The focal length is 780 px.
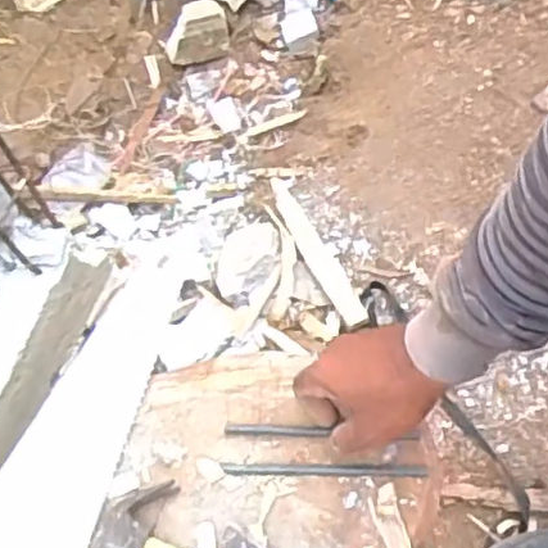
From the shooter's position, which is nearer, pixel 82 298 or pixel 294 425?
pixel 294 425

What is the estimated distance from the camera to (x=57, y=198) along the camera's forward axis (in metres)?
1.44

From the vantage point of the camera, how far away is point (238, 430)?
67.4cm

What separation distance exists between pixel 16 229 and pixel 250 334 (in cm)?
41.5

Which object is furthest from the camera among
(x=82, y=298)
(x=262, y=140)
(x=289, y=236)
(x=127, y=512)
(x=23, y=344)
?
(x=262, y=140)

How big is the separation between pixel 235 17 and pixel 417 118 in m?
0.56

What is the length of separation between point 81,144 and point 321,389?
3.663 feet

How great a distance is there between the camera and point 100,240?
144.1 centimetres

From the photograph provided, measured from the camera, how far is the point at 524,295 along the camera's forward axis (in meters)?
0.50

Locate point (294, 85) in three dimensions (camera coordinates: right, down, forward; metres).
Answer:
(0.046, -0.410, 1.713)

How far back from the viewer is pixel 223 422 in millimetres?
680

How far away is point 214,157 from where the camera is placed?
1.65 m

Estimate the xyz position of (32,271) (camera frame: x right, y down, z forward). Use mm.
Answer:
(-325, -3, 1082)

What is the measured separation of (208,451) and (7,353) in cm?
48.7

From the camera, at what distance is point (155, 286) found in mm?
1312

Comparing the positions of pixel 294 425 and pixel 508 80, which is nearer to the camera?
pixel 294 425

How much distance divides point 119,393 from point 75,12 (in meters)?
0.84

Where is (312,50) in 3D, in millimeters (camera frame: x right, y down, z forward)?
(86, -495, 1746)

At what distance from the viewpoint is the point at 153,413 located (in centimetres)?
68.1

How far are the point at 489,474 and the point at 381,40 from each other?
2.797ft

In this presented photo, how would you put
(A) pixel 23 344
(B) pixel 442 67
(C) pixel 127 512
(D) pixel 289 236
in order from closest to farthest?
(C) pixel 127 512, (A) pixel 23 344, (D) pixel 289 236, (B) pixel 442 67

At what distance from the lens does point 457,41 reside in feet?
4.95

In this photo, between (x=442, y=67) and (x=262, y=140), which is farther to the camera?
(x=262, y=140)
